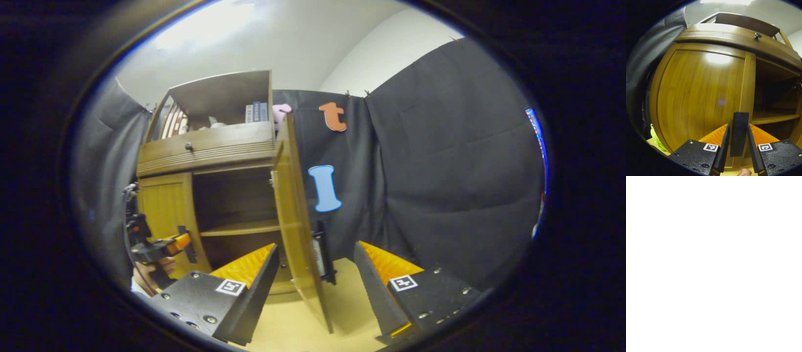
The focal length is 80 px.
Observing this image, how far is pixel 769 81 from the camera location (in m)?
0.410

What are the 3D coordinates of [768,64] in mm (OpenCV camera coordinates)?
(188, -100, 221)

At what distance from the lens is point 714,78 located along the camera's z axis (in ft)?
0.577

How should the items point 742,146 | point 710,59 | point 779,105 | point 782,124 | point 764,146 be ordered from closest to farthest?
1. point 764,146
2. point 742,146
3. point 710,59
4. point 782,124
5. point 779,105

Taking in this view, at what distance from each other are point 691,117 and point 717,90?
0.093 metres

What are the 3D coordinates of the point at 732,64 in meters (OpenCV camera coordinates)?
(0.042, -0.067, 0.182)

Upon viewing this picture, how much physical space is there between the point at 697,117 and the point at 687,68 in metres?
0.130

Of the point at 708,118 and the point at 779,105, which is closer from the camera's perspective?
the point at 708,118

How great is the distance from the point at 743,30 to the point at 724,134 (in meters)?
0.360

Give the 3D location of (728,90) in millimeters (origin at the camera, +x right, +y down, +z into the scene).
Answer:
(32, 6, 169)

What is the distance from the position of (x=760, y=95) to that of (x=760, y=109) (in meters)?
0.114

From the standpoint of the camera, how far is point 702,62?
0.603 feet

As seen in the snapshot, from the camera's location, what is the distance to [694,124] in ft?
0.513

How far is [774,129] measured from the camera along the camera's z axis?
291 millimetres

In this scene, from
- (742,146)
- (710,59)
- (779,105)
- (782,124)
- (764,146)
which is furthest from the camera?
(779,105)

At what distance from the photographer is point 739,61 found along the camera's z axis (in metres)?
0.184

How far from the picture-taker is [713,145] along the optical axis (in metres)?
0.068

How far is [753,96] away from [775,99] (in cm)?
34.1

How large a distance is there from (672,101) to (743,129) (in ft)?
0.551

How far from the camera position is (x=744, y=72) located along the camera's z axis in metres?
0.174

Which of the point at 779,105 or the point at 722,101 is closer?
the point at 722,101

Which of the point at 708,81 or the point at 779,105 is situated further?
the point at 779,105

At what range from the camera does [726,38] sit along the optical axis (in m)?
0.191
